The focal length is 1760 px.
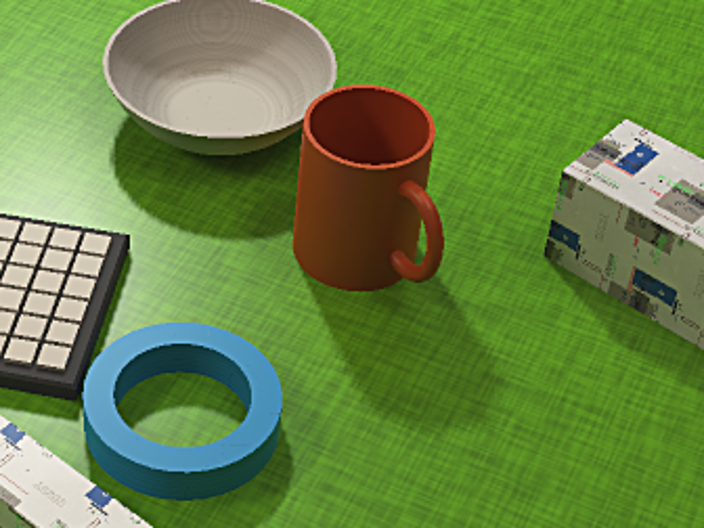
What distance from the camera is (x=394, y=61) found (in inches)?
48.54

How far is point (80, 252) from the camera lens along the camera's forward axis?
1.05 metres

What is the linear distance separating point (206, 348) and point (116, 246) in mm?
107

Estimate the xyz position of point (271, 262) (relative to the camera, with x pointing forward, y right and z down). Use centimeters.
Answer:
(107.7, -4.9, -0.1)

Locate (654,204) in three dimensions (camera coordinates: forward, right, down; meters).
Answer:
(1.038, 0.173, -0.035)

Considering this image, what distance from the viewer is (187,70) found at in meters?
1.19

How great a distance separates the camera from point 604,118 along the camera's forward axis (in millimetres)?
1206

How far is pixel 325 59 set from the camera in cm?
116.1

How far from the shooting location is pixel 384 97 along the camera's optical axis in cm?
105.4

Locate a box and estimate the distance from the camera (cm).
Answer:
[684, 242], 102.2 cm

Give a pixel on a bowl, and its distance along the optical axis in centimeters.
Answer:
[218,72], 119.9 centimeters

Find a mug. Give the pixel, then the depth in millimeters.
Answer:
(361, 204), 1017 millimeters

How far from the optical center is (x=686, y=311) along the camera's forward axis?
1.05 metres

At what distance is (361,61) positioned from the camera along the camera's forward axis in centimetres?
123.0
